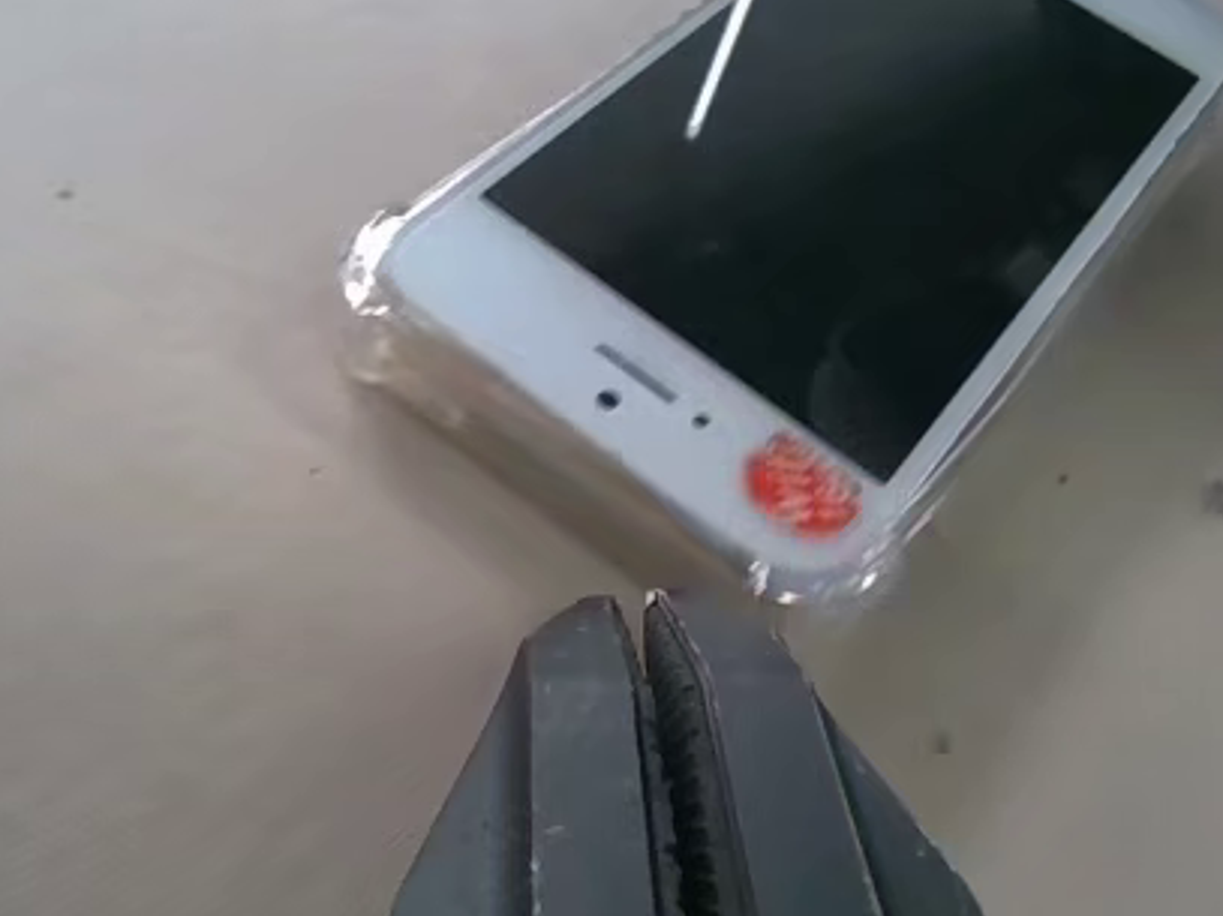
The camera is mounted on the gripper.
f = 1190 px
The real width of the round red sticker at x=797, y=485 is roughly 1.1 centimetres.
